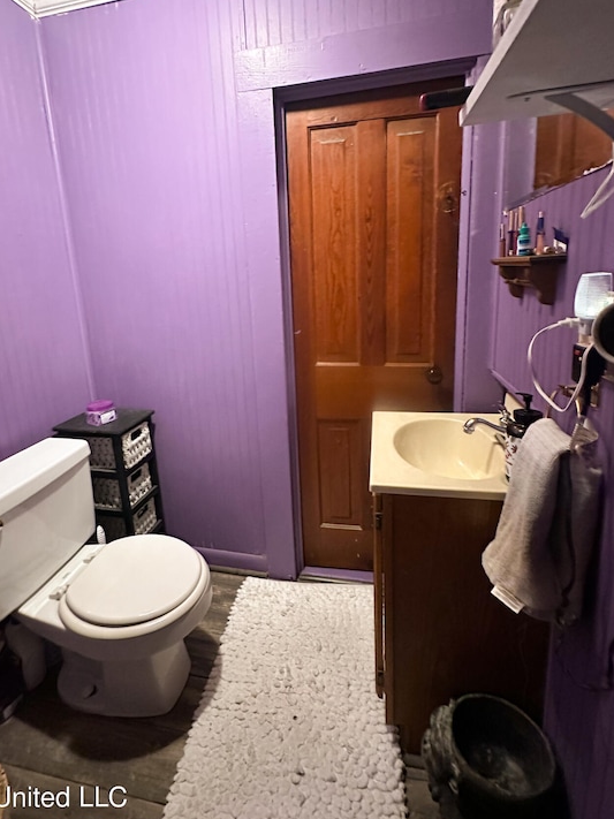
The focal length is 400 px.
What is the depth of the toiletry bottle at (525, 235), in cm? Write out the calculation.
Edge pixels: (522, 209), (521, 255)
Physical span ≈ 11.9 cm
Apparent span = √((522 − 521)² + (255 − 209)²) = 46 px
Depth = focal length × physical span / apparent span = 400 × 11.9 / 46 = 103.5 cm
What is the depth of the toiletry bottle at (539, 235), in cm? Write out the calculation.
Edge pixels: (542, 211), (539, 254)
Physical span ≈ 10.7 cm
Apparent span = √((542 − 539)² + (254 − 211)²) = 43 px
Depth = focal length × physical span / apparent span = 400 × 10.7 / 43 = 99.5 cm
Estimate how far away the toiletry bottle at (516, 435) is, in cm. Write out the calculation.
Edge pixels: (540, 410), (507, 480)
Physical span ≈ 19.1 cm
Apparent span = √((540 − 507)² + (480 − 410)²) = 77 px
Depth = focal length × physical span / apparent span = 400 × 19.1 / 77 = 99.2 cm
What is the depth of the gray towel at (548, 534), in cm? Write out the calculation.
Edge pixels: (554, 421), (516, 613)
Physical span ≈ 36.8 cm
Apparent span = √((554 − 516)² + (613 − 421)²) = 196 px
Depth = focal length × physical span / apparent span = 400 × 36.8 / 196 = 75.1 cm
